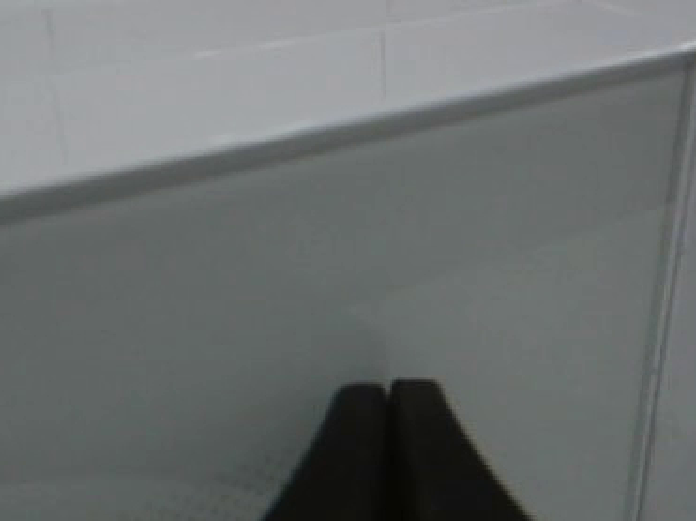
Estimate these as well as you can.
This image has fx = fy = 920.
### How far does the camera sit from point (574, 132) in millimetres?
Estimated at 124 mm.

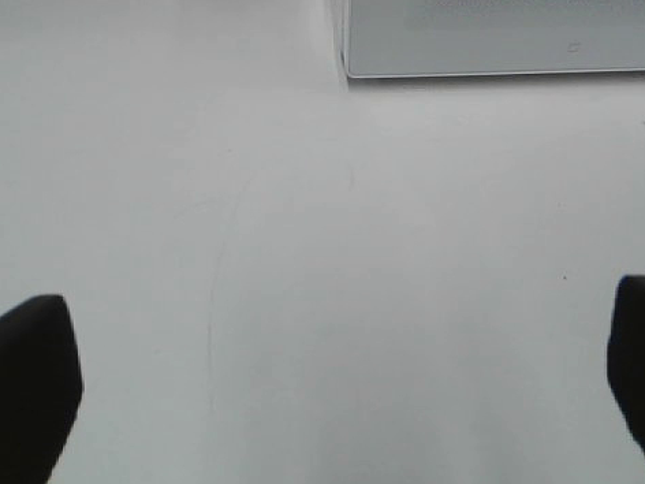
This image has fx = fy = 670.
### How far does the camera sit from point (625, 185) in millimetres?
Estimated at 475 mm.

